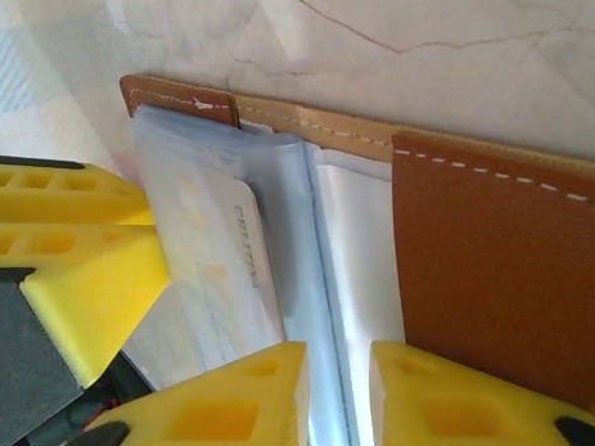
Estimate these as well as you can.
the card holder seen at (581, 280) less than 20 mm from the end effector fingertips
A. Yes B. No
B
